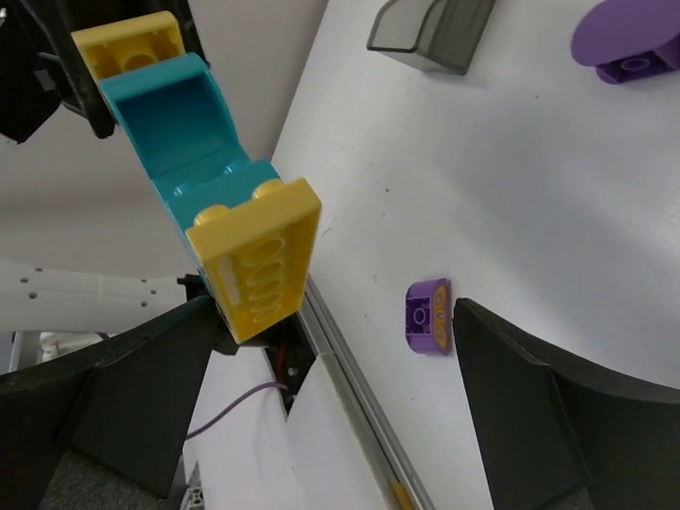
how far from the purple lego at (428, 298) are the gripper tips right now
(Unit: centimetres)
Answer:
20.3
How far ahead of your fingertips is the teal lego at (168, 105), counting only the way the gripper faces? (Unit: centimetres)
Answer:
3.4
Is the yellow lego at (251, 247) positioned less than 9 cm from the arm's fingertips? Yes or no?
Answer:
yes
How much lateral travel brings the tool tip in line with the teal lego at (168, 105)? (Unit: centimetres) Use signs: + is left.
Answer:
5.0
